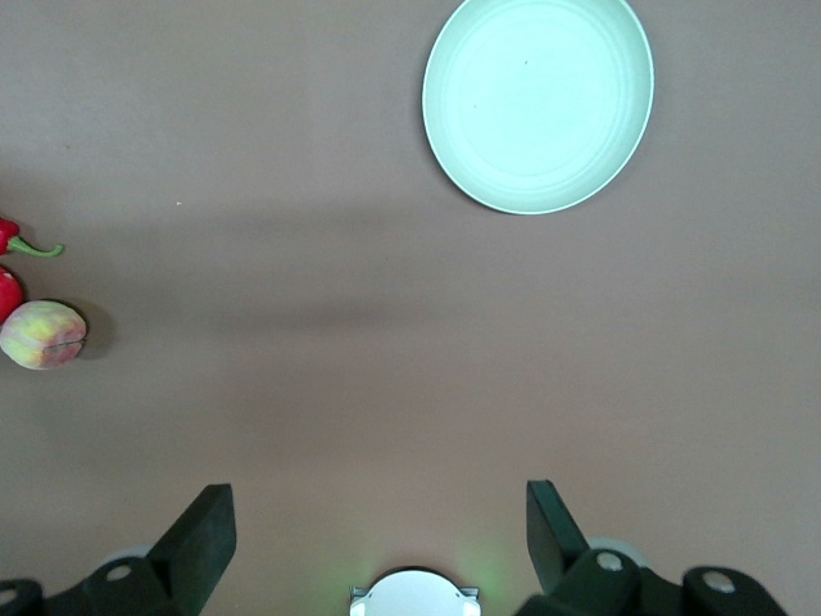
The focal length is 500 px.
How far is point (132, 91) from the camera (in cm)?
51.2
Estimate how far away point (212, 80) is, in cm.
50.7
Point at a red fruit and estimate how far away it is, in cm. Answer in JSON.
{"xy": [9, 288], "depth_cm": 54.9}
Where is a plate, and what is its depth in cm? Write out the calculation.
Position in the image: (536, 90)
Edge pixels: (422, 107), (651, 107)
Size in pixels = 651 − 422 = 229 px
Physical size ≈ 22.5 cm
Depth = focal length × physical size ÷ size in pixels = 500 × 22.5 ÷ 229 = 49.1 cm
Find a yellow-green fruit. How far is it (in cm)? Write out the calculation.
Position in the image: (44, 333)
Edge pixels: (42, 300), (42, 368)
Size in pixels = 368 − 300 = 68 px
Physical size ≈ 7.6 cm
Depth = focal length × physical size ÷ size in pixels = 500 × 7.6 ÷ 68 = 55.9 cm
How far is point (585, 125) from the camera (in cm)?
50.8
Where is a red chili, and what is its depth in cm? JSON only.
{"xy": [9, 243], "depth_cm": 54.5}
